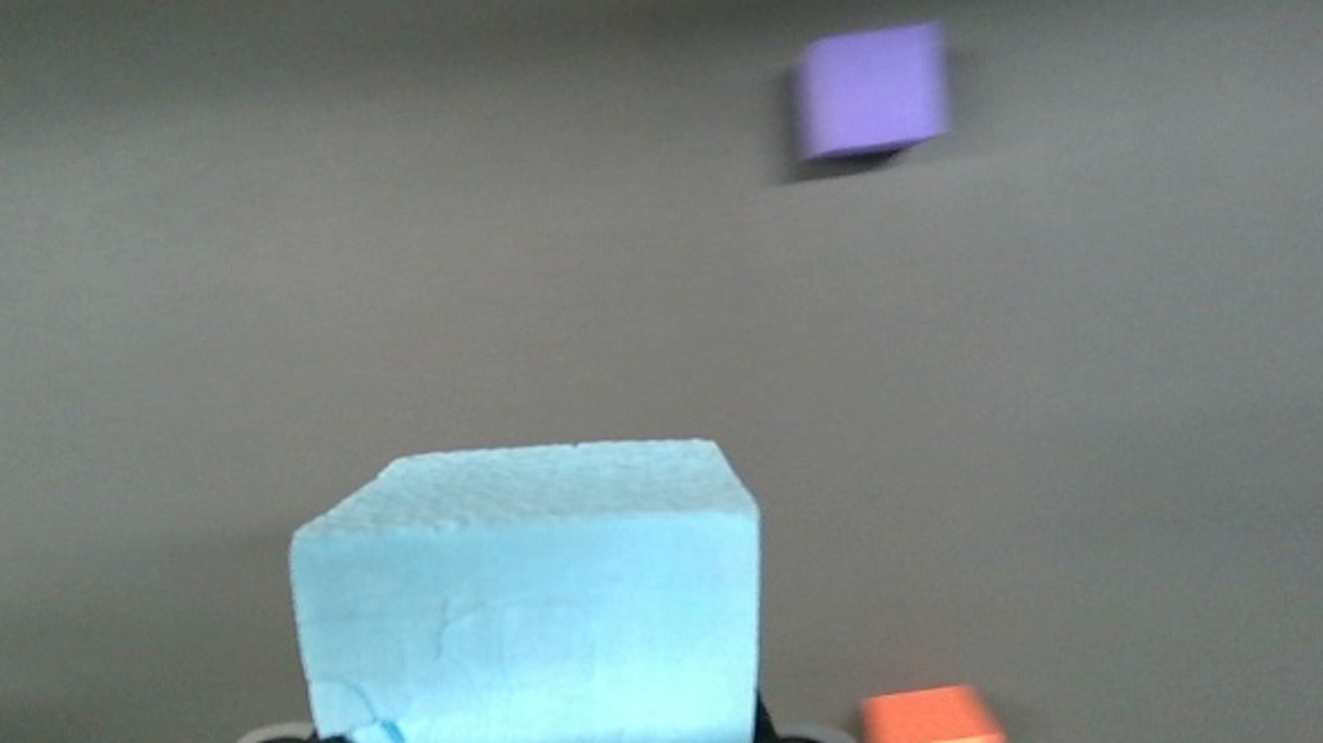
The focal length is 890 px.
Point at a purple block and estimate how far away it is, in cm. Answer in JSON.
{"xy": [874, 85], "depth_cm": 46.8}
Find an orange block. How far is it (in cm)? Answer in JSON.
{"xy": [940, 723], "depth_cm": 54.0}
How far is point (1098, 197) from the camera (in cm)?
52.7
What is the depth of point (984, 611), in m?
0.570
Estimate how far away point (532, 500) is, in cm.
12.5
